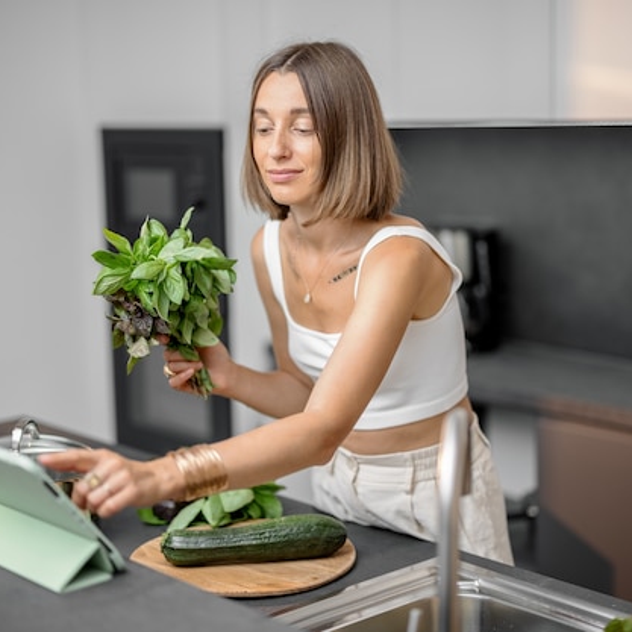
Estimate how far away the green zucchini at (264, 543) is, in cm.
185.4
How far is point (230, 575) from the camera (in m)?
1.818
